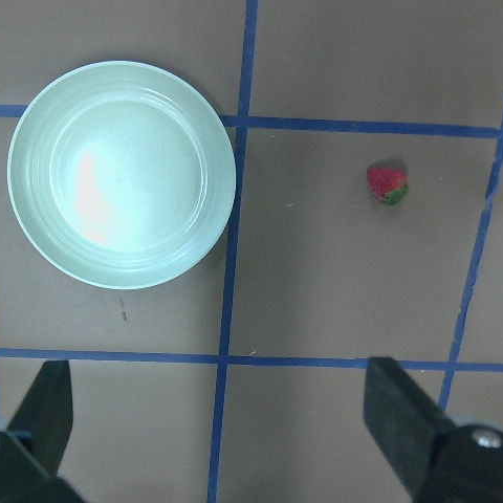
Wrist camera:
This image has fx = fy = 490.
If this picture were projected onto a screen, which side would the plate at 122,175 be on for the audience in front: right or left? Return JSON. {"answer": "left"}
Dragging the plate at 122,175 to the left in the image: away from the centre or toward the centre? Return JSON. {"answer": "away from the centre"}
